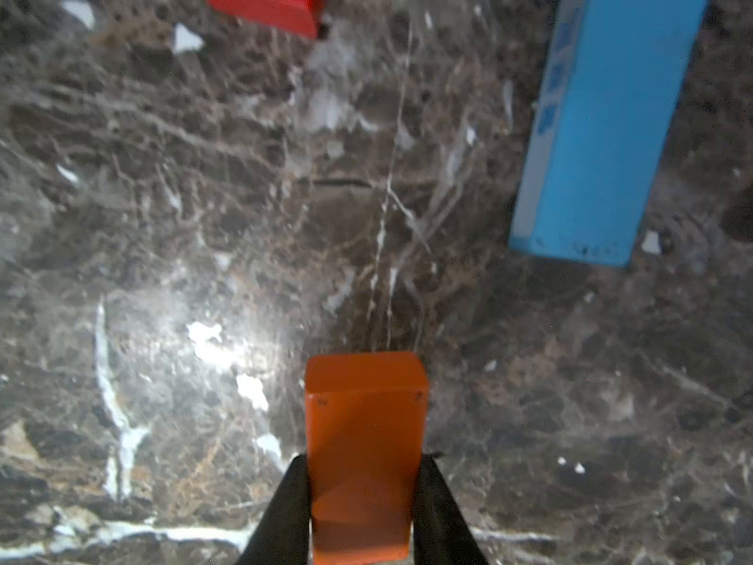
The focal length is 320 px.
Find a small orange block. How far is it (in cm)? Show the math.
Pixel: (368, 393)
Endpoints: (308, 458), (419, 458)
Span in pixels = 419 - 308 = 111 px
Physical span: about 2.8 cm
Distance = focal length * physical span / span in pixels = 320 * 2.8 / 111 = 8.1 cm
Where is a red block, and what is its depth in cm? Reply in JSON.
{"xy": [302, 20], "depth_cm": 7.8}
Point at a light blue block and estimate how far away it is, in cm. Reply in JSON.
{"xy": [622, 44], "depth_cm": 7.5}
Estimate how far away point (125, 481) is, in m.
0.117
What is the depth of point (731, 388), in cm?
11.2
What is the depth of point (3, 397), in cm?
10.9
